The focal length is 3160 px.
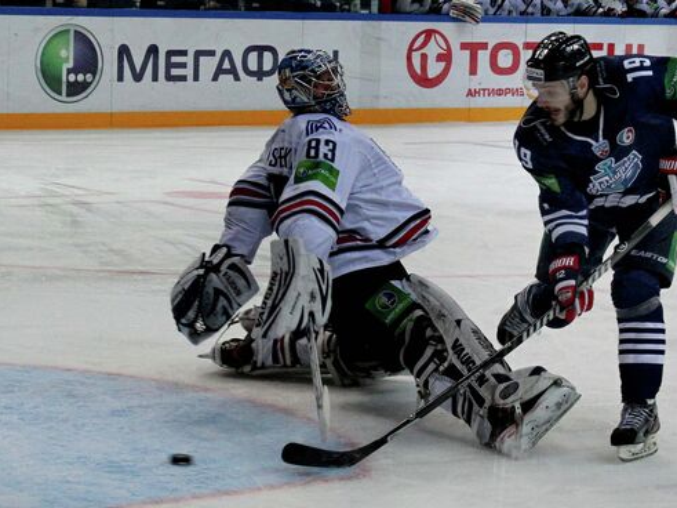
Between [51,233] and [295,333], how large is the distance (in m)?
5.62

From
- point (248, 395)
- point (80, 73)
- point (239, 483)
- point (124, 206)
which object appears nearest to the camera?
point (239, 483)

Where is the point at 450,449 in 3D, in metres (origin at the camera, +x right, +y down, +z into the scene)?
(0.27, 0.47, 7.56)

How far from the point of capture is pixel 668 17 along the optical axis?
30.0 m

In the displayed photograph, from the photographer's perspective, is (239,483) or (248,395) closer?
(239,483)

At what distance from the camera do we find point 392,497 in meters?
6.73

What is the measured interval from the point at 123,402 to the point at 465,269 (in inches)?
180

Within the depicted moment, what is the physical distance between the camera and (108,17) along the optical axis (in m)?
23.3

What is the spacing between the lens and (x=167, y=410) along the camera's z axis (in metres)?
8.15

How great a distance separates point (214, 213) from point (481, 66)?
11799 mm

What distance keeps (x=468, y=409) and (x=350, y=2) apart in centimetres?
1835

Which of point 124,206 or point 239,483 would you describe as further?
point 124,206

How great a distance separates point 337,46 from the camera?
83.9 feet

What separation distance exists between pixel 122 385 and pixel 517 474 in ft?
5.95

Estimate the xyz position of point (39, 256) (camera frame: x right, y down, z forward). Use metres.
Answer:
(-1.21, 0.01, 12.84)

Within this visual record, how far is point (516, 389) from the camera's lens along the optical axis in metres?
7.53

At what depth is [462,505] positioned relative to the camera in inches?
261

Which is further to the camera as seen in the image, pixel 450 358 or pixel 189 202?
pixel 189 202

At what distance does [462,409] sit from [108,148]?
1357 centimetres

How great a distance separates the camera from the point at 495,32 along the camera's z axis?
2721 centimetres

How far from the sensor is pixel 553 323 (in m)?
8.00

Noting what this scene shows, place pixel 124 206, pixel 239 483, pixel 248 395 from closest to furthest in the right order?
pixel 239 483
pixel 248 395
pixel 124 206

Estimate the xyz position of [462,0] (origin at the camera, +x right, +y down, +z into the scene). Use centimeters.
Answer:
(104, -213, 2659)
